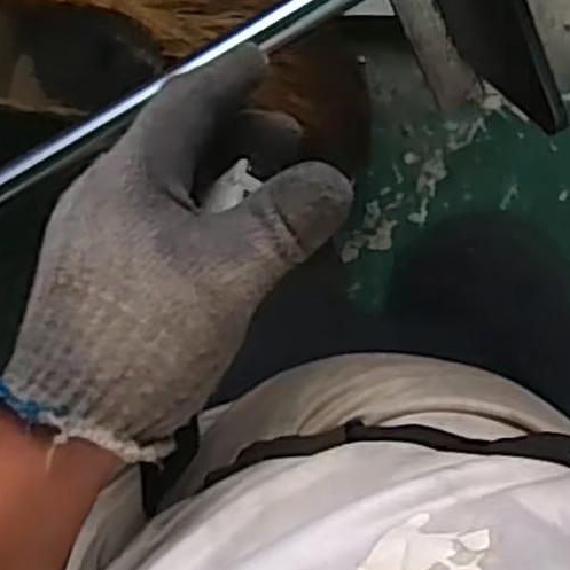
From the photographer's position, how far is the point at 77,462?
0.335 metres

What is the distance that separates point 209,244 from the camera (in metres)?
0.326

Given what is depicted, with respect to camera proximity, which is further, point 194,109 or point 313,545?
point 194,109

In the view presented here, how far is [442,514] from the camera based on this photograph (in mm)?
330

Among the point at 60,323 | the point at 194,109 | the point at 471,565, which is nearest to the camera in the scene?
the point at 471,565

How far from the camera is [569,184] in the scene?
1.477m

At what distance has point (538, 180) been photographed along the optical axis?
1.482 metres

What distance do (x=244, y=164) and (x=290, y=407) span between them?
0.132 metres

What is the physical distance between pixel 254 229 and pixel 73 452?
0.097m

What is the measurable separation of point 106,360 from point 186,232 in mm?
52

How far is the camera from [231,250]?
12.81 inches

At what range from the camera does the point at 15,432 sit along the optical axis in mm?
330

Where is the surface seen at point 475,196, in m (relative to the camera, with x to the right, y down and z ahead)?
(0.320, -0.148, 1.489)

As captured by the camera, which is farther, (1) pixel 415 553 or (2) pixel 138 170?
(2) pixel 138 170

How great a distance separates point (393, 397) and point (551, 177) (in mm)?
1144

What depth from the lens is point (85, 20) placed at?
1.381 m

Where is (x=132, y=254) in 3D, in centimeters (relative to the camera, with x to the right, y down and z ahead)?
(-5.2, -1.2, 32.1)

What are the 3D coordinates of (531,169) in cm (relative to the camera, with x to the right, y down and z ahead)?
(41.7, -19.5, 148.1)

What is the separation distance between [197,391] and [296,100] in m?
0.917

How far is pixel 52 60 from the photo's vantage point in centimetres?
143.7

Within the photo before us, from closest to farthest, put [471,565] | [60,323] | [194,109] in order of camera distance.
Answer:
[471,565] → [60,323] → [194,109]

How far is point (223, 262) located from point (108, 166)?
6.1cm
